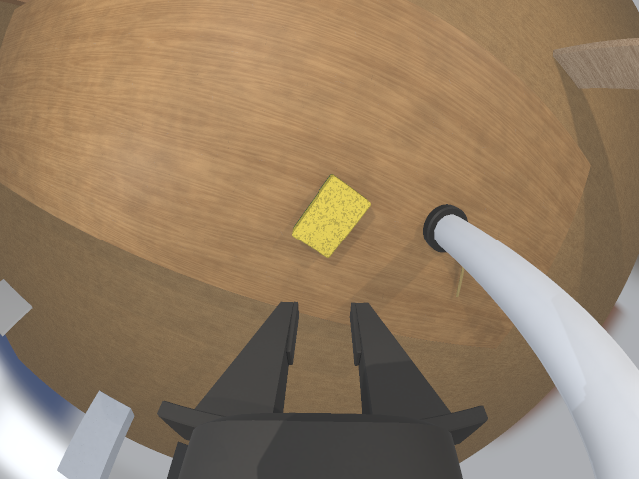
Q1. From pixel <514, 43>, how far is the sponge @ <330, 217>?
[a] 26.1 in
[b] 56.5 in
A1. b

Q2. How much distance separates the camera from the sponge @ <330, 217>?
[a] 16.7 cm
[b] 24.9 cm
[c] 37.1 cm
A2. c

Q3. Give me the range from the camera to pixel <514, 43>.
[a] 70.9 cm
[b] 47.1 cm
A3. a

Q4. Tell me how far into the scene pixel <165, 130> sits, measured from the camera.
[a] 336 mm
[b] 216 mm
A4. a

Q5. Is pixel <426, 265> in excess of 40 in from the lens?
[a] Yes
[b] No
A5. b

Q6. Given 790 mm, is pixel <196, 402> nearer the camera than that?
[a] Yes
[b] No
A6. b

